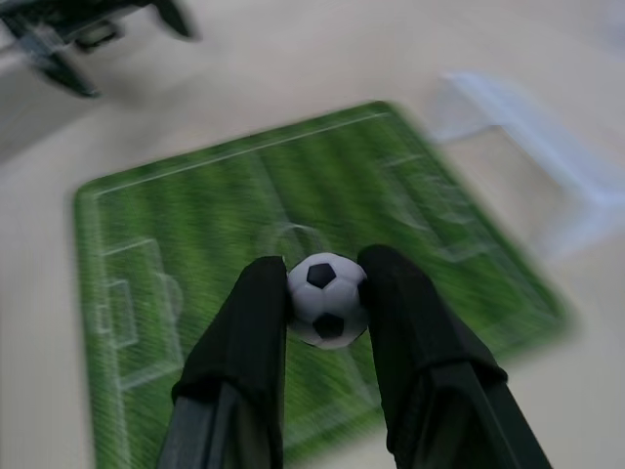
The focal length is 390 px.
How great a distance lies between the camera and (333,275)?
0.280 feet

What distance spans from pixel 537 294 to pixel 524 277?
1.0 cm

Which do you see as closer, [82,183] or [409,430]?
[409,430]

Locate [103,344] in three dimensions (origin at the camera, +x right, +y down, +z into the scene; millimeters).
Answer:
(-100, 54, 186)

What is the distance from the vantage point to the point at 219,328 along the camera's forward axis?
0.067 metres

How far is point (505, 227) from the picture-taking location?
0.213 metres

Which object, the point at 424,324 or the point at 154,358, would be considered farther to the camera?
the point at 154,358

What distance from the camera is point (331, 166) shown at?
0.816 feet

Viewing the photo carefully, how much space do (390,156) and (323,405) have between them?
156 mm

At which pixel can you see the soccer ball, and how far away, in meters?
(328, 301), 0.084 meters

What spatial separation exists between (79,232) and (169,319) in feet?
0.283

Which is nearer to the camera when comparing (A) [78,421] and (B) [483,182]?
(A) [78,421]

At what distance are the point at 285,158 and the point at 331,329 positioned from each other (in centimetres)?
18.5

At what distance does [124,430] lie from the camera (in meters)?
0.164

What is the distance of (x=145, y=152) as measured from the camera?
26.9cm

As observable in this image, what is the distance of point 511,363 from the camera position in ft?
0.565

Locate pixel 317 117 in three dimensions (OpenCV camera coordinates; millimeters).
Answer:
(8, -83, 277)

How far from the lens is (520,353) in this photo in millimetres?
174
